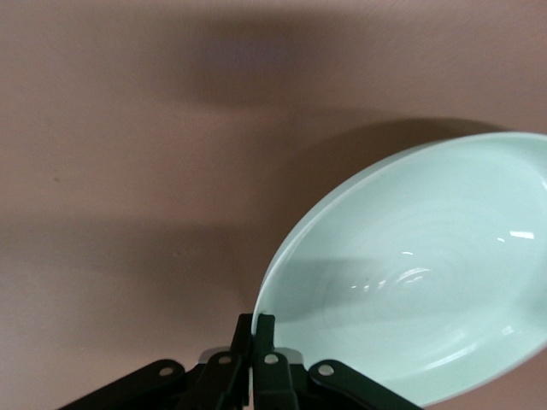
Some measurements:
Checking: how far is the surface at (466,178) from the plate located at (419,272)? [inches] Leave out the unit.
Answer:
2.3
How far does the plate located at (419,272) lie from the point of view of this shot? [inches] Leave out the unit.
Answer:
7.1
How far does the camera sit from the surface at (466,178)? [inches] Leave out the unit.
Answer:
5.9
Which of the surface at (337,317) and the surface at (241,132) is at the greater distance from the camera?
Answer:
surface at (337,317)
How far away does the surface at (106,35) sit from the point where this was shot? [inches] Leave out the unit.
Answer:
5.4
